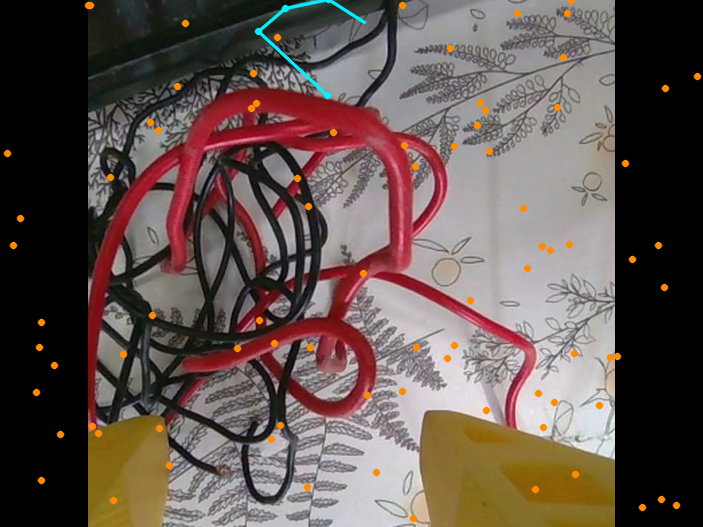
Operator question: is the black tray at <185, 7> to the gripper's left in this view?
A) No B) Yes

B

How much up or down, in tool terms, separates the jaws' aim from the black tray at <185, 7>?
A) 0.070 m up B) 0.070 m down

A

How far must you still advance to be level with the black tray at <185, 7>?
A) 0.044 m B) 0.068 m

A

